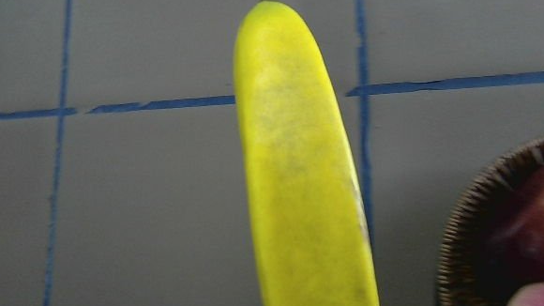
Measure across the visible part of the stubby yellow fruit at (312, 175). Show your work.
Physical size ≈ 3.4 cm
Endpoints: (248, 185), (355, 169)
Size in pixels = √((355 - 248)² + (185 - 169)²) = 108 px
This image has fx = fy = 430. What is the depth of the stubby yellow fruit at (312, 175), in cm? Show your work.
Depth = focal length × physical size / size in pixels = 430 × 3.4 / 108 = 13.5 cm
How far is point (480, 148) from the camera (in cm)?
39.0
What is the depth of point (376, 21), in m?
0.440
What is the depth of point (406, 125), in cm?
41.5
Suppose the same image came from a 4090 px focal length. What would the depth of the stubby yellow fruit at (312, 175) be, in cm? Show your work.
Depth = focal length × physical size / size in pixels = 4090 × 3.4 / 108 = 128.8 cm
